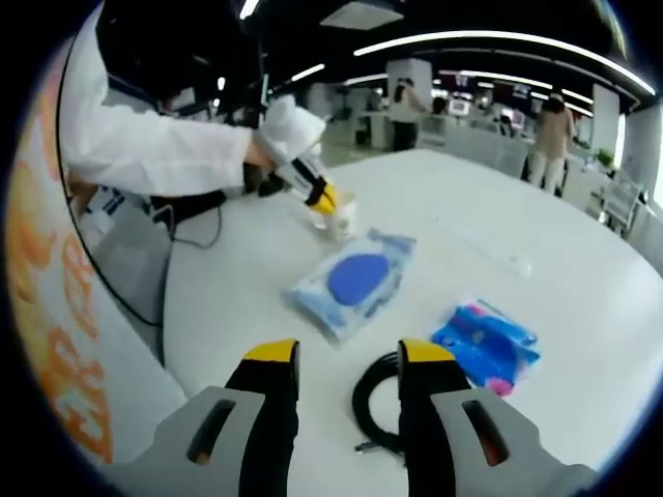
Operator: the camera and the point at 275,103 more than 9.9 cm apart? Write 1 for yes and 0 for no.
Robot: 1
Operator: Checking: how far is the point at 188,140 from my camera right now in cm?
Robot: 20.5 cm
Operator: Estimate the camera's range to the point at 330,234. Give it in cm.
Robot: 41.8 cm
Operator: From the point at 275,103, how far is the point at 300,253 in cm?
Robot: 26.9 cm
